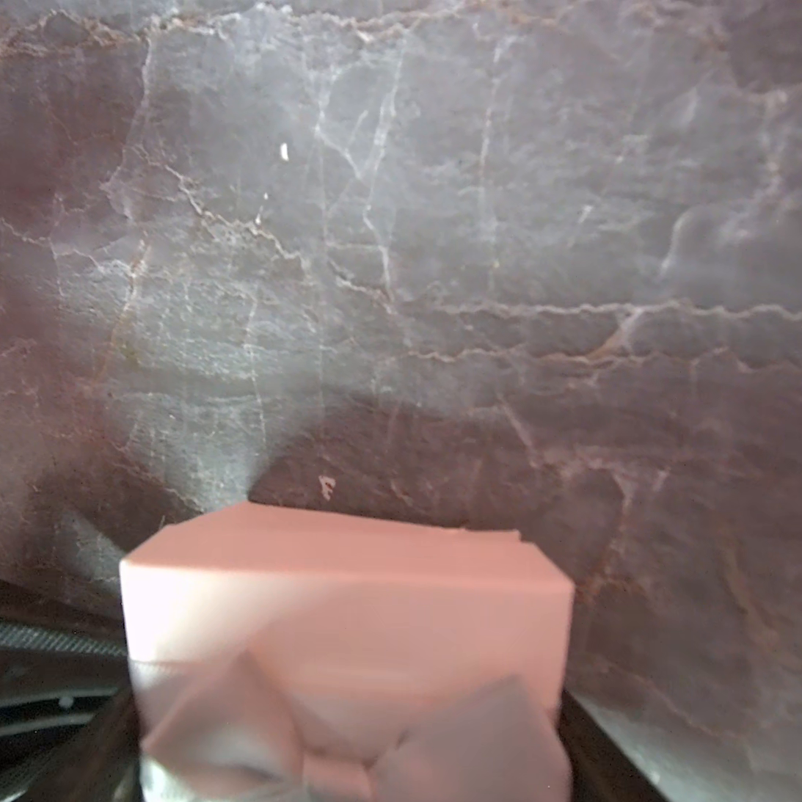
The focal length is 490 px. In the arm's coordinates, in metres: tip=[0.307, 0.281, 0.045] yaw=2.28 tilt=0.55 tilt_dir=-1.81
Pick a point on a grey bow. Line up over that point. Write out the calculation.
Grey bow: pixel (343, 757)
Going straight down, the gripper lands at: (333, 706)
Offset right in the picture ≈ 0.008 m
Offset up in the picture ≈ 0.003 m
Picture right, in the arm's axes = (cos(yaw), sin(yaw)) = (cos(2.28), sin(2.28)) = (-0.651, 0.759)
Picture up, in the arm's axes = (-sin(yaw), cos(yaw)) = (-0.759, -0.651)
Move = offset right * picture right + offset up * picture up = 0.008 * (-0.651, 0.759) + 0.003 * (-0.759, -0.651) = (-0.007, 0.004) m
Goal = tip + move = (0.307, 0.281) + (-0.007, 0.004) = (0.300, 0.285) m
Length of the move = sqrt((-0.007)^2 + 0.004^2) = 0.008 m
Lined up before the move (within 0.02 m)? 0.008 < 0.02, so yes
